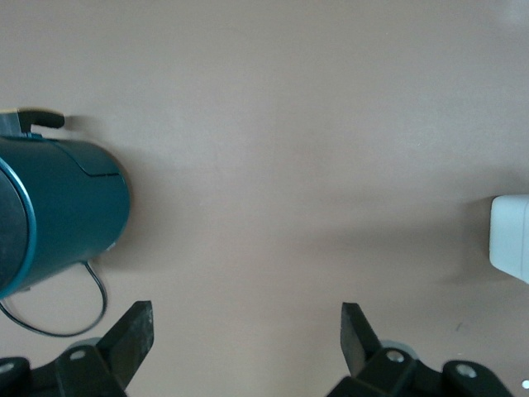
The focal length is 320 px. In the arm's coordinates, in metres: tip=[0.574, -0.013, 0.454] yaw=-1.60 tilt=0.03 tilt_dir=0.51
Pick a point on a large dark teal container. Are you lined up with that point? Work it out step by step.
Large dark teal container: at (64, 202)
Spot straight below the gripper: (265, 219)
Gap right in the picture ≈ -0.270 m
Gap up in the picture ≈ 0.051 m
Picture right, in the arm's axes = (cos(yaw), sin(yaw)) = (cos(-1.60), sin(-1.60)) = (-0.029, -1.000)
Picture up, in the arm's axes = (-sin(yaw), cos(yaw)) = (1.000, -0.029)
Move = gap right · picture right + gap up · picture up = -0.270 · (-0.029, -1.000) + 0.051 · (1.000, -0.029) = (0.059, 0.269) m
Target = tip + move = (0.574, -0.013) + (0.059, 0.269) = (0.633, 0.256) m
Distance to move = √(0.059² + 0.269²) = 0.275 m
Lined up (within 0.02 m)? 0.275 ≥ 0.02, so no
